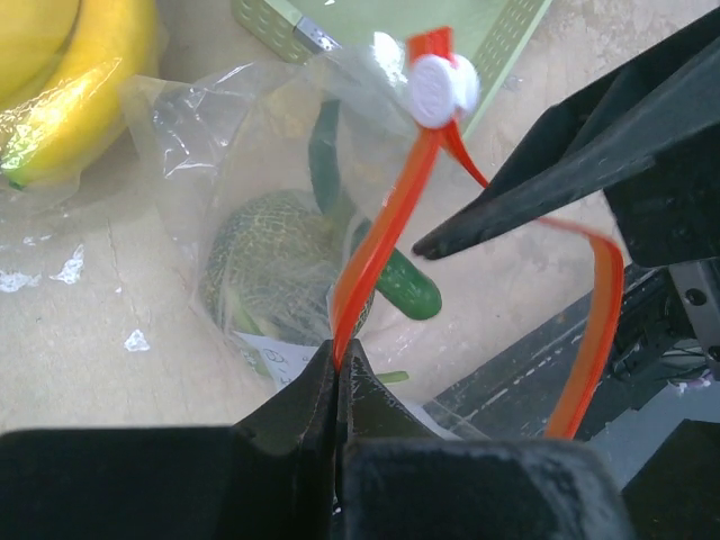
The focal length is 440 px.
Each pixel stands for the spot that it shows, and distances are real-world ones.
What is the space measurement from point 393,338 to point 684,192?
303 millimetres

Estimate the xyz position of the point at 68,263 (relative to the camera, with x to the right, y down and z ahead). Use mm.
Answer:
(-217, -7, 316)

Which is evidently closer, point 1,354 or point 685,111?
point 685,111

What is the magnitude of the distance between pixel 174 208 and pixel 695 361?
23.95 inches

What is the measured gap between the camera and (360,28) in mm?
385

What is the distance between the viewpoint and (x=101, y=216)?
0.32 meters

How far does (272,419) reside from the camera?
0.270ft

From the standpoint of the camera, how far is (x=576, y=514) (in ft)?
0.10

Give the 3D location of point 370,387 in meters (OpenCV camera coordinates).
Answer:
(0.001, 0.026, 0.102)

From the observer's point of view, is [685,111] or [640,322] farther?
[640,322]

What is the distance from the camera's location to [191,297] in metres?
0.35

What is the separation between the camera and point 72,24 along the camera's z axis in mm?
230

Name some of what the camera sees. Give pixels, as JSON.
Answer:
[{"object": "zipper", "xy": [388, 224]}, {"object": "bag", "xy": [214, 123]}]

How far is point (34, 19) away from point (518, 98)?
0.40 metres

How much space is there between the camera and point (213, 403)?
35.5cm

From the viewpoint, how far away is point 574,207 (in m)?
0.48

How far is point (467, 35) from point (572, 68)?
0.446ft

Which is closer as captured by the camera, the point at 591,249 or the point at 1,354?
the point at 1,354
